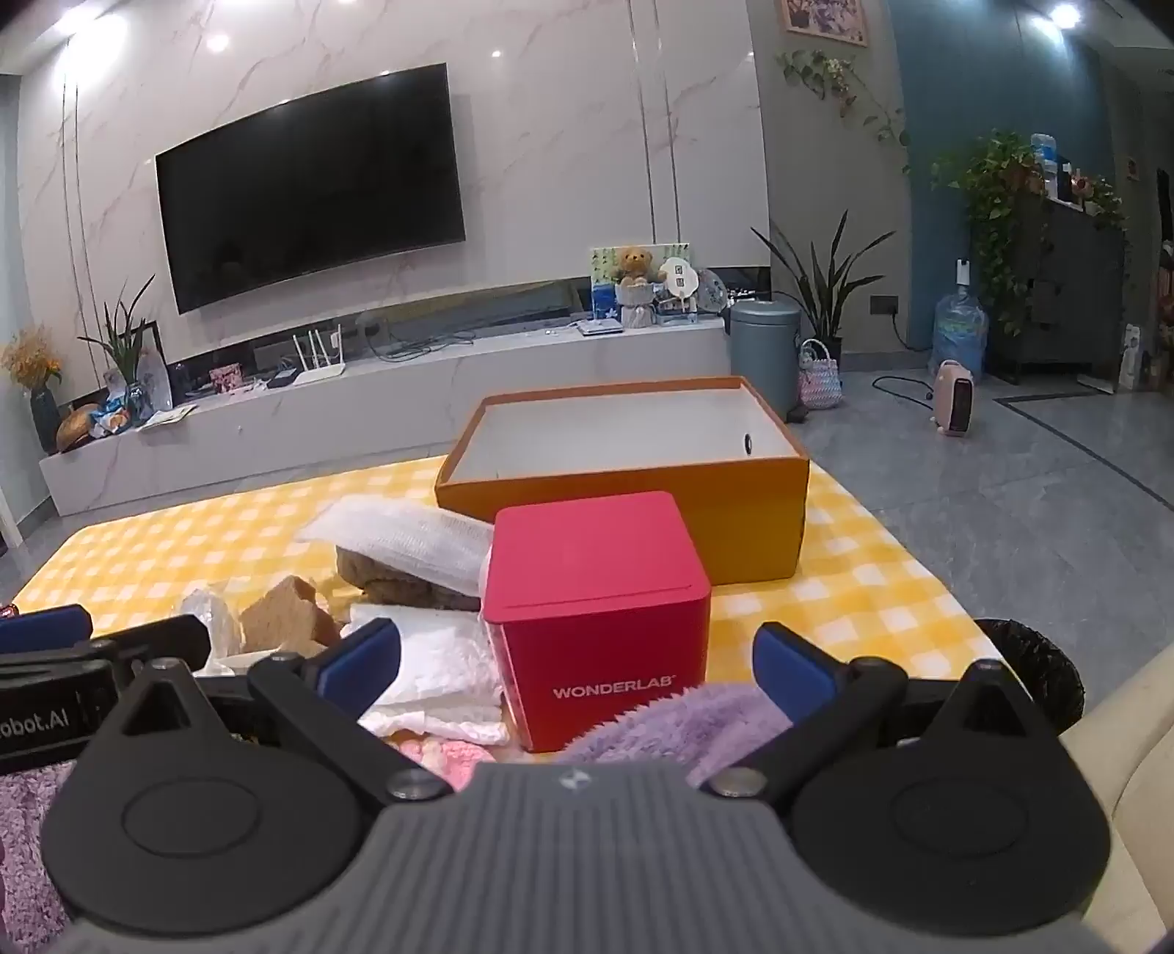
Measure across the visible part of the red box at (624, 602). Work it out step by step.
Physical size: about 12.1 cm
Opposite edges: (492, 639), (707, 580)
Apparent size = sqrt((707 - 492)^2 + (639 - 580)^2) = 223 px
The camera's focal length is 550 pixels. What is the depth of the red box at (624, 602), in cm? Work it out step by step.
Distance from the camera = focal length * physical size / apparent size = 550 * 12.1 / 223 = 29.8 cm
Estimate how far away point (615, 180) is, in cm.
180.8
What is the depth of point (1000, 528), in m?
1.125
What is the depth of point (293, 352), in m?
1.932
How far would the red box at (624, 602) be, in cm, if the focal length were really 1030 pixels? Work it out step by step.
Distance from the camera = focal length * physical size / apparent size = 1030 * 12.1 / 223 = 55.9 cm
